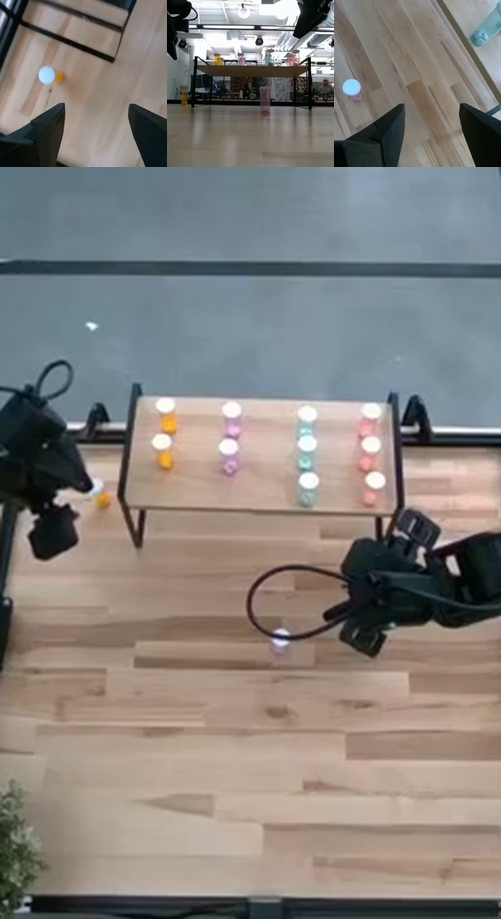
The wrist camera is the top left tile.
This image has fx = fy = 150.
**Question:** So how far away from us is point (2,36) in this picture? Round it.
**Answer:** 29cm.

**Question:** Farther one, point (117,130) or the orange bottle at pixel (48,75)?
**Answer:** Point (117,130).

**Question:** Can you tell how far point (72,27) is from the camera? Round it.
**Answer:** 29cm.

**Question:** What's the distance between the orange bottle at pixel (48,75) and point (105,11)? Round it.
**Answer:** 17cm.

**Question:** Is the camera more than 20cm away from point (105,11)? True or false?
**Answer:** True.

